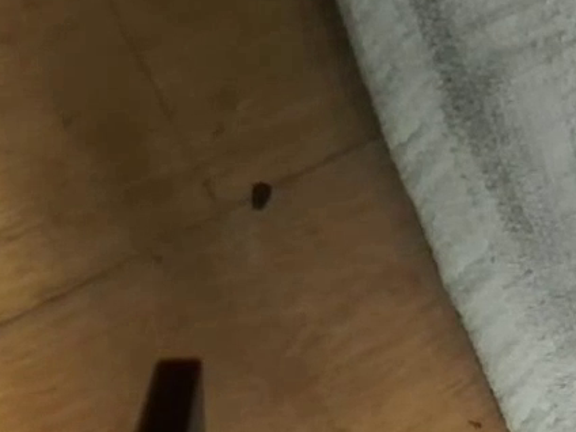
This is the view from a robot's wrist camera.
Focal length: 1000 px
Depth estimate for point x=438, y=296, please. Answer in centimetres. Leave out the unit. 24.4
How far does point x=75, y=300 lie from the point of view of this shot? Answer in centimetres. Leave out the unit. 23.7
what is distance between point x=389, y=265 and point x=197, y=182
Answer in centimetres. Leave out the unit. 5.0
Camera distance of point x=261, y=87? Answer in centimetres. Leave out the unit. 22.9
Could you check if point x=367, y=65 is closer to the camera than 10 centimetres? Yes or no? No
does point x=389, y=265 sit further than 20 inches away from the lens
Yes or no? No
